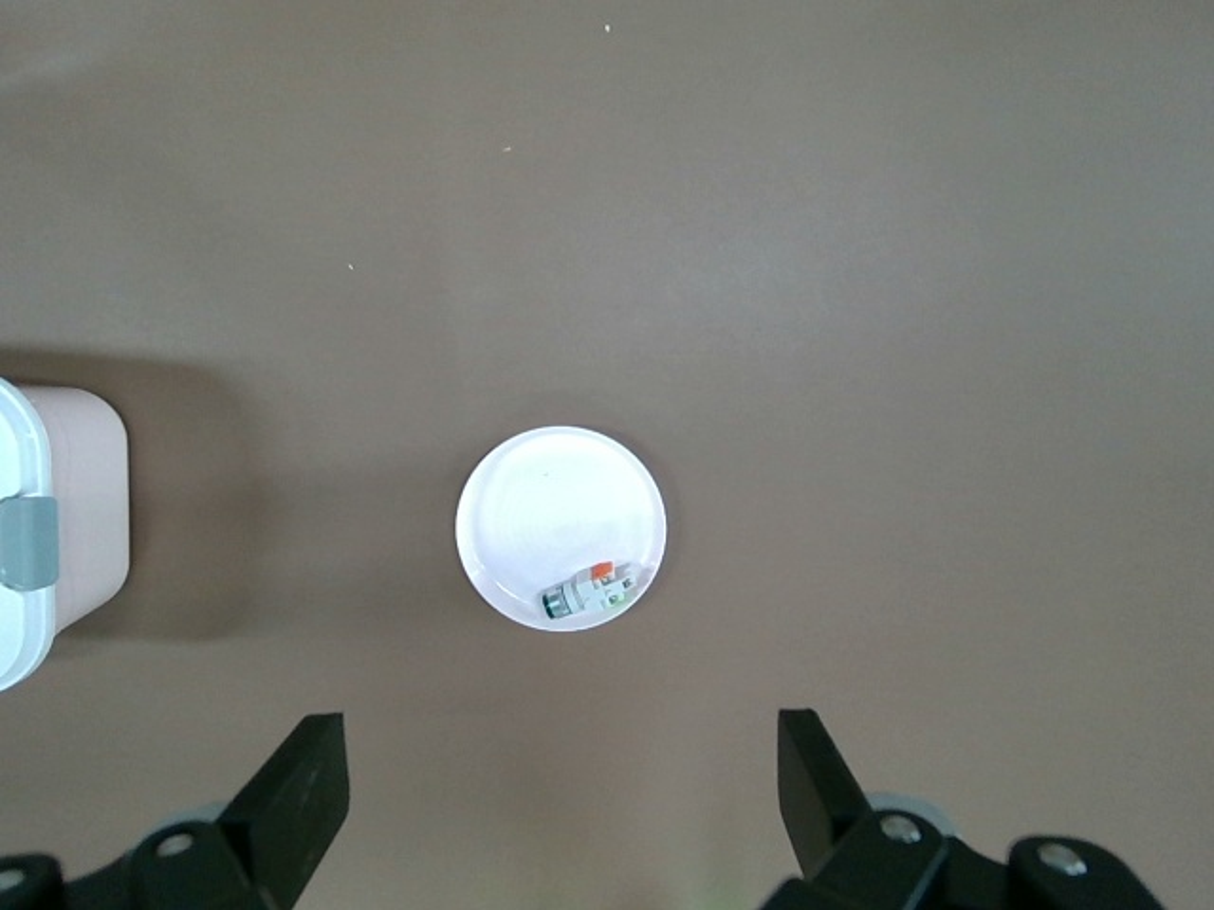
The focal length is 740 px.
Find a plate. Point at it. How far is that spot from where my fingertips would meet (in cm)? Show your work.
Where the fingertips would meet: at (562, 725), depth ≈ 16.4 cm
Plate: at (558, 503), depth ≈ 65.7 cm
Ahead = object depth - fingertip depth = 65.7 - 16.4 = 49.3 cm
Right of the fingertips ≈ -3.6 cm
Down from the fingertips ≈ -1.9 cm
Distance = sqrt(ahead^2 + right^2 + down^2) = sqrt(49.3^2 + (-3.6)^2 + (-1.9)^2) = 49.5 cm
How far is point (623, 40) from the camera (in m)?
0.608
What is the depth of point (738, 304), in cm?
63.8
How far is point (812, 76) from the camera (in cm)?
61.3
